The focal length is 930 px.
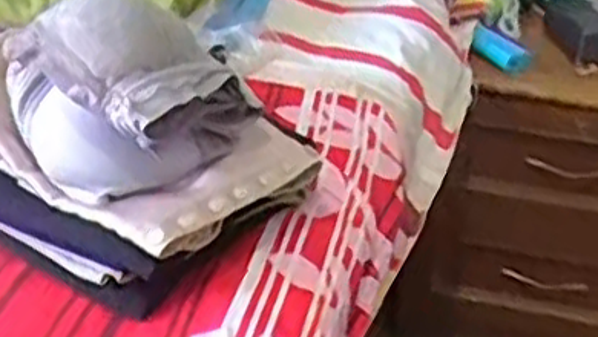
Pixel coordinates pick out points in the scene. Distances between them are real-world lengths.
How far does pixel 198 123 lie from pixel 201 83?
0.178 ft

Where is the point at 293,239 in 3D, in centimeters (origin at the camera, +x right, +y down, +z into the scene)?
(-0.4, 6.0, 77.5)

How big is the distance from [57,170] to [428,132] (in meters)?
0.500

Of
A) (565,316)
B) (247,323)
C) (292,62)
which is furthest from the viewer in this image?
(565,316)

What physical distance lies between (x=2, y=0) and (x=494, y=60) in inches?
23.84

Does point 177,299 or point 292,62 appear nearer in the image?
point 177,299

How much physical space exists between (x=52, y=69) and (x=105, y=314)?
0.588 ft

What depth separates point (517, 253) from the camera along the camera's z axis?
1275 millimetres

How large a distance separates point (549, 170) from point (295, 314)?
0.613 m

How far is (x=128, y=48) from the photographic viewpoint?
0.653 metres

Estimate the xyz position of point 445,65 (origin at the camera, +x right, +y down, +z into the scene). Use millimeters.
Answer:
(176, -124, 1120)

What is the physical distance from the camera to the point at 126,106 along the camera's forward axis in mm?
635

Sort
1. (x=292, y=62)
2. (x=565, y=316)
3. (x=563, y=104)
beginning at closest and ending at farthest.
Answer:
(x=292, y=62) < (x=563, y=104) < (x=565, y=316)

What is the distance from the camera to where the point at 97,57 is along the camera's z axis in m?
0.651

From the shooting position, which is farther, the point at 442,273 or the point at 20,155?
the point at 442,273

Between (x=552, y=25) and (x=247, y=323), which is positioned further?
(x=552, y=25)

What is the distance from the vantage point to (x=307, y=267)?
0.739 metres

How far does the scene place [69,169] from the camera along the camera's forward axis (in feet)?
2.335

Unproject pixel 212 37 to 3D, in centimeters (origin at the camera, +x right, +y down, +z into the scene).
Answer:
(-8.9, -13.4, 95.9)

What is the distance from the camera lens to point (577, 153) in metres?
1.189

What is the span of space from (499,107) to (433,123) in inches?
4.56

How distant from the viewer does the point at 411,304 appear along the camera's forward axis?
1.313 metres

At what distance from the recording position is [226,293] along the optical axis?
69.4cm
